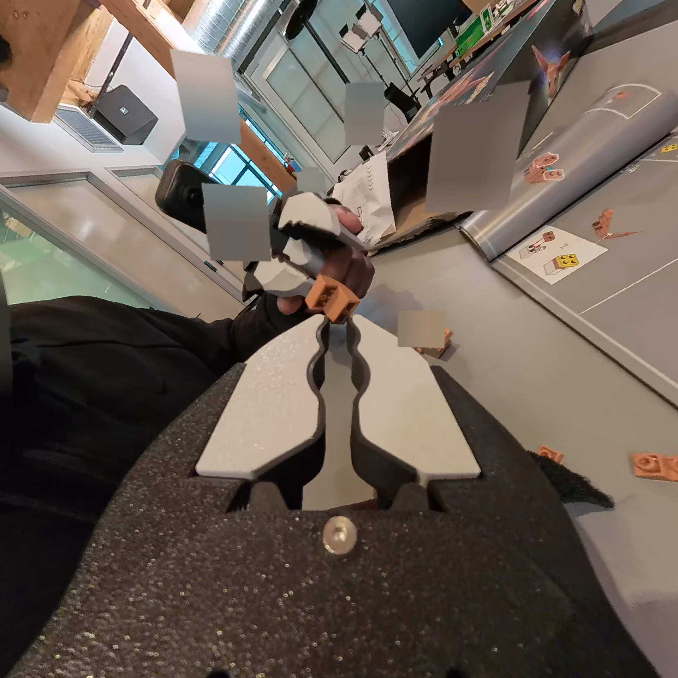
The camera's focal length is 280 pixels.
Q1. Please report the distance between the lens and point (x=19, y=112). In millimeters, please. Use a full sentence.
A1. Seen from the camera, point (x=19, y=112) lies at a depth of 2407 millimeters.

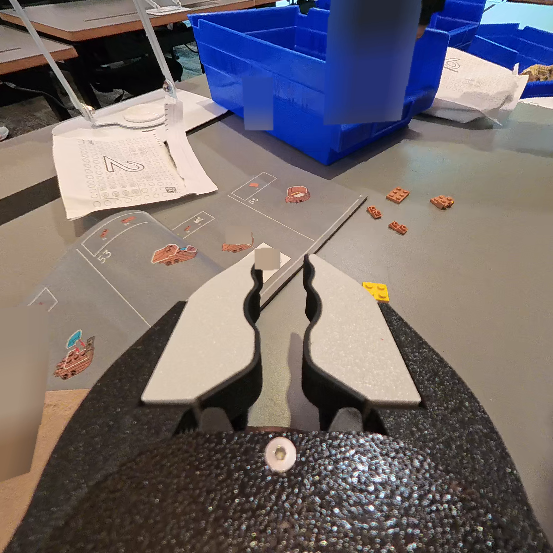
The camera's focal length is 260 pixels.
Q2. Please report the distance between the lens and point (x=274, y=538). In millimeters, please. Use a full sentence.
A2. Seen from the camera, point (x=274, y=538) lies at a depth of 39 millimeters.

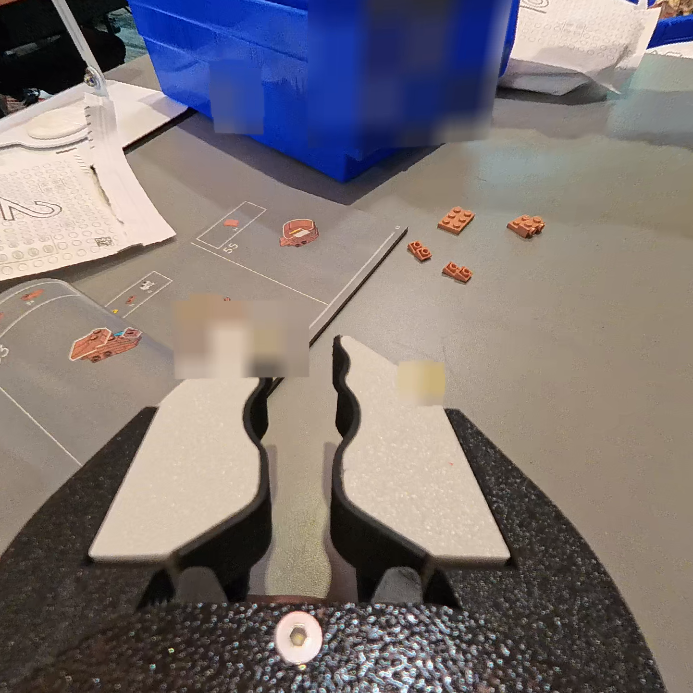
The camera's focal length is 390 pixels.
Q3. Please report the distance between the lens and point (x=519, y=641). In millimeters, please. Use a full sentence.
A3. Seen from the camera, point (x=519, y=641) lies at a depth of 52 millimeters.

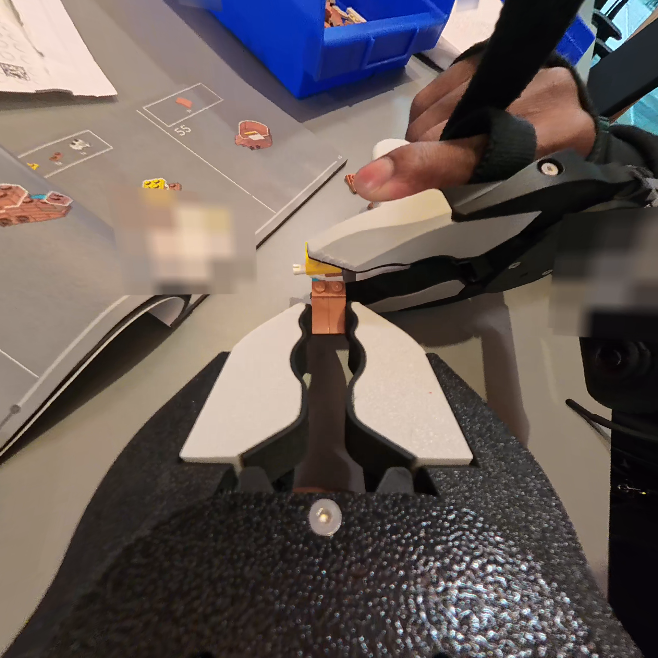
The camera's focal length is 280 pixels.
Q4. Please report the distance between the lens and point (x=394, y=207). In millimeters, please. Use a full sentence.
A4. Seen from the camera, point (x=394, y=207) lies at a depth of 106 millimeters.

